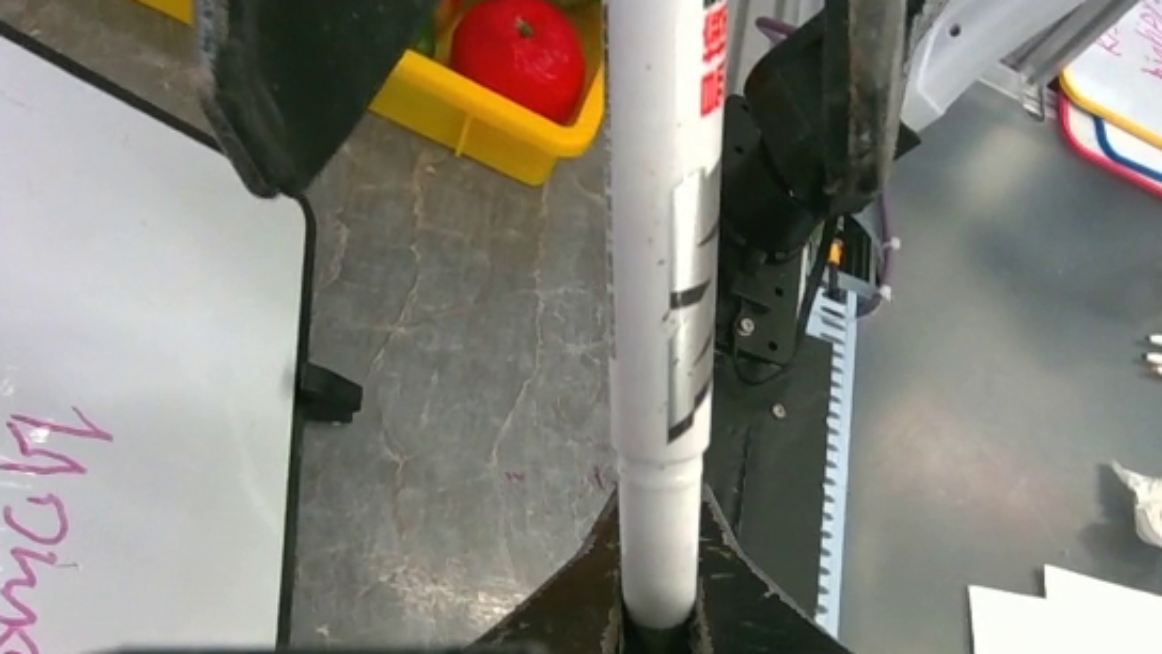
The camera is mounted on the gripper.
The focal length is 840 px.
How about the red fruit at (515, 45), does it exceed 1.9 inches across? (Y/N)
Y.

What's the length of the vector from the board at (144, 289) to the red fruit at (515, 45)? (in inches)
Approximately 8.8 inches.

